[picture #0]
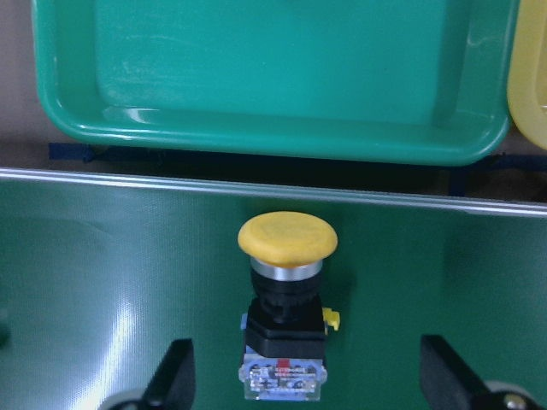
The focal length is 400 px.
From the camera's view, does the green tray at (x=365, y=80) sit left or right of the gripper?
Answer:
right
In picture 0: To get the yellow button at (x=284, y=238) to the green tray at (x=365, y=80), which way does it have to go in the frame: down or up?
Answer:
up
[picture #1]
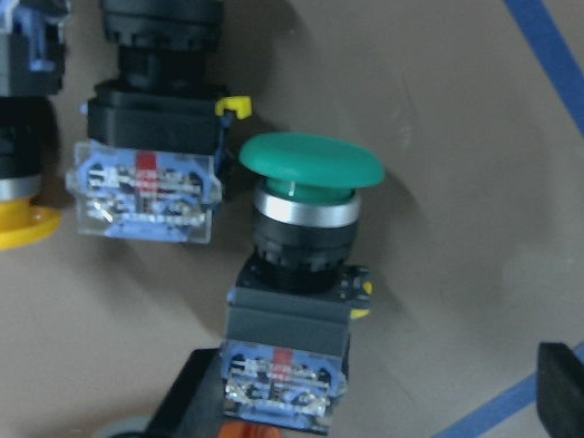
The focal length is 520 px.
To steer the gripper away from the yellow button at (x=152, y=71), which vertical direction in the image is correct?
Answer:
down
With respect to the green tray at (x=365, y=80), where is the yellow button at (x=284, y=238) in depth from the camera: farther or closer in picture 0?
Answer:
closer
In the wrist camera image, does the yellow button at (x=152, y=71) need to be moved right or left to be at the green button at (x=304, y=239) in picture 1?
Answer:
right
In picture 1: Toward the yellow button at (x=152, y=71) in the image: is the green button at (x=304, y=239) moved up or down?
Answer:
up
